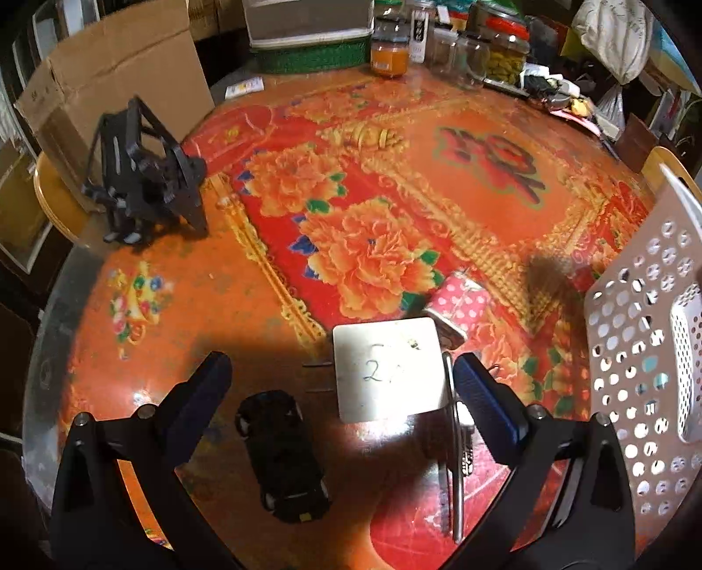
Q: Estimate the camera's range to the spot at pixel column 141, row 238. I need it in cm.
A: 18.4 cm
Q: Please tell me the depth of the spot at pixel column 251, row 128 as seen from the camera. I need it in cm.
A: 27.7 cm
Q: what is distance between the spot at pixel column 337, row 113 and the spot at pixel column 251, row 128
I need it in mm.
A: 106 mm
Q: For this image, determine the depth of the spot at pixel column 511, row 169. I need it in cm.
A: 23.3 cm
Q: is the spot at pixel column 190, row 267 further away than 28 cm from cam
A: nope
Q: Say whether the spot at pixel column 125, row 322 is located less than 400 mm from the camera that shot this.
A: yep
